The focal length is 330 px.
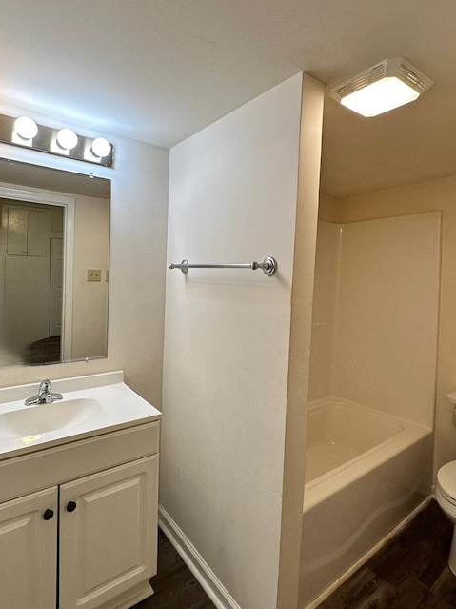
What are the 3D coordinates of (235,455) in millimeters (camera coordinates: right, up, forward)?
(31, -643, 1469)

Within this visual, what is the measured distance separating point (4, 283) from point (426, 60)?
1861mm

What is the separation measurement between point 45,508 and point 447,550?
2104mm

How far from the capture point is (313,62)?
107cm

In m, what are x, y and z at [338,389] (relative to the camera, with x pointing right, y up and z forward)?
(0.93, -0.70, 2.86)

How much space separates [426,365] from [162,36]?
2414mm

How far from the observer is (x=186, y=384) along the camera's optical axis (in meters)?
1.80

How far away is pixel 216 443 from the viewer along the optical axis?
5.19ft

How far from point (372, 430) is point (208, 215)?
80.8 inches

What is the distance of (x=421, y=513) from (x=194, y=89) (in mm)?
2786

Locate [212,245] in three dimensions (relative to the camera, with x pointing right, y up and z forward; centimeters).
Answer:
(-7, 29, 157)

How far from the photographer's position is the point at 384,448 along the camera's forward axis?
205cm

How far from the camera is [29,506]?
1.19 meters

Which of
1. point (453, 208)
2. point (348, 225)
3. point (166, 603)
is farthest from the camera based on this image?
point (348, 225)

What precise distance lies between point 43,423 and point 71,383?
0.73ft

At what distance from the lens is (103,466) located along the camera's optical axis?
1.34 meters

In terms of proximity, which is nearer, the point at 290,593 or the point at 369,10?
the point at 369,10

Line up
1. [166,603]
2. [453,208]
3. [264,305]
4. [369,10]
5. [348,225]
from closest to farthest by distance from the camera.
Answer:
1. [369,10]
2. [264,305]
3. [166,603]
4. [453,208]
5. [348,225]

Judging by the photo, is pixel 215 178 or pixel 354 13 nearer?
pixel 354 13

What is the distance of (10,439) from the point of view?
3.92 ft

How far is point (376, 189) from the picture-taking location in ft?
8.19

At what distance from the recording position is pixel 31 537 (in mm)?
1203

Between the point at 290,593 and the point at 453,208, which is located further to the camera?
the point at 453,208
